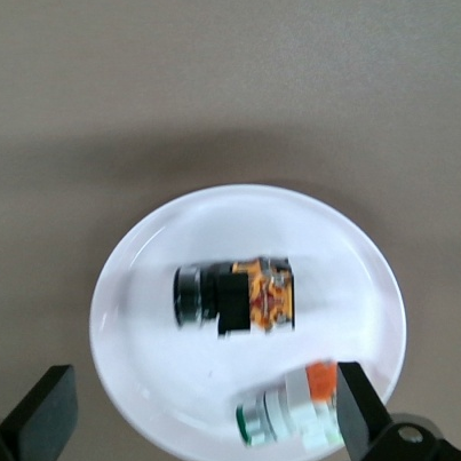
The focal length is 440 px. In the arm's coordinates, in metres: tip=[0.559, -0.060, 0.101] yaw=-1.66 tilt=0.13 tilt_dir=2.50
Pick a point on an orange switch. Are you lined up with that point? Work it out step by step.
Orange switch: pixel (235, 295)
Spot straight below the gripper: (223, 287)
Offset right in the image ≈ 0.007 m
Offset up in the image ≈ -0.003 m
Image right, in the arm's axes = (cos(yaw), sin(yaw)) = (cos(-1.66), sin(-1.66)) = (-0.089, -0.996)
Image up, in the arm's axes = (-sin(yaw), cos(yaw)) = (0.996, -0.089)
Move = offset right * image right + offset up * image up = 0.007 * (-0.089, -0.996) + (-0.003) * (0.996, -0.089) = (-0.004, -0.007) m
Goal = tip + move = (0.559, -0.060) + (-0.004, -0.007) = (0.555, -0.067) m
Distance to move = sqrt((-0.004)^2 + (-0.007)^2) = 0.008 m
Lined up (within 0.02 m)? 0.008 < 0.02, so yes
